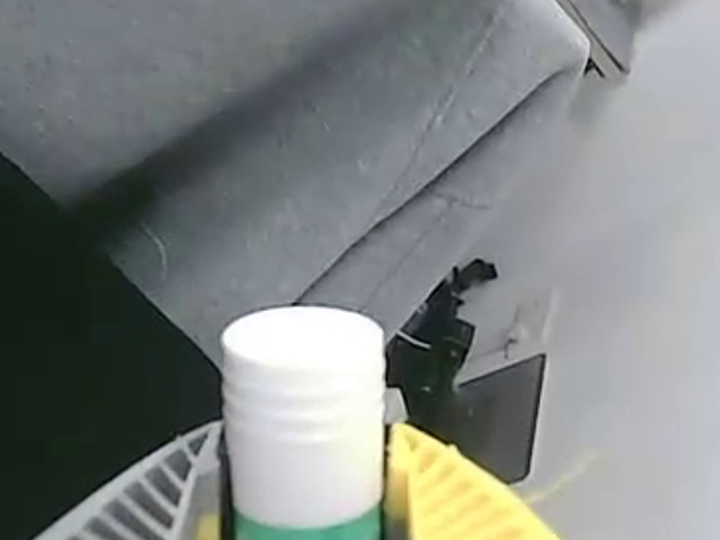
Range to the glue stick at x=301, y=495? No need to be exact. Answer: around 0.12m
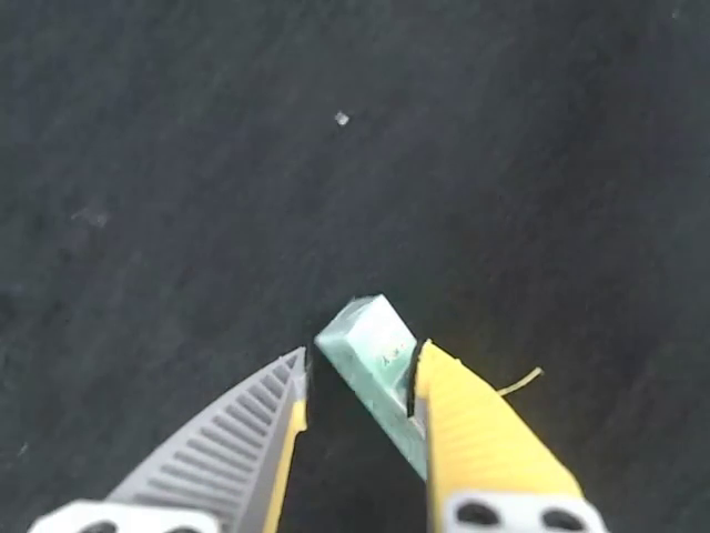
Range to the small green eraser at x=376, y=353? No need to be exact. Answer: around 0.14m
